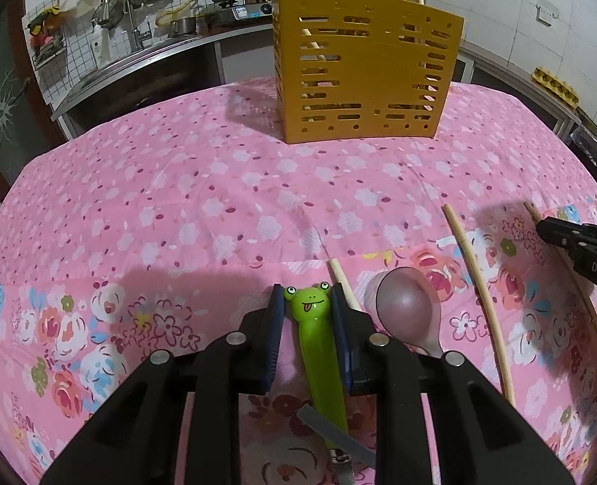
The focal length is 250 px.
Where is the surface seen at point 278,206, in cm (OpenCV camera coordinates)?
(-1.3, -2.3, 16.0)

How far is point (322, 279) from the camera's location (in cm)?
13.2

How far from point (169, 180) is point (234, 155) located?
0.057m

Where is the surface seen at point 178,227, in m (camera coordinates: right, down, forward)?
(-0.080, -0.009, 0.153)

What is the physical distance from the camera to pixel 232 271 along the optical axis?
0.136 metres

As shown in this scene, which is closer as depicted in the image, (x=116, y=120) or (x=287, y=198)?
(x=287, y=198)

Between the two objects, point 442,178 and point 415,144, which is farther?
point 415,144

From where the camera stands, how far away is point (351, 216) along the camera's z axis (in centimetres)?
15.5

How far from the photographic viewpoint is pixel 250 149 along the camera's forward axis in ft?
0.644

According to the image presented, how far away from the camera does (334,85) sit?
6.41 inches

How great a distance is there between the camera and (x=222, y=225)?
154 millimetres

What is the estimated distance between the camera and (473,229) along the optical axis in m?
0.146

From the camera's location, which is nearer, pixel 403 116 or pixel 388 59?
pixel 388 59

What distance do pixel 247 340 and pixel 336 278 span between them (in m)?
0.067

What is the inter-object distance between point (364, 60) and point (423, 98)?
0.073 metres

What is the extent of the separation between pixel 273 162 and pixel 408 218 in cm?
10.7

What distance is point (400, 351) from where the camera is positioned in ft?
0.221

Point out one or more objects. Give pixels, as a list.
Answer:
- sink faucet [133, 25]
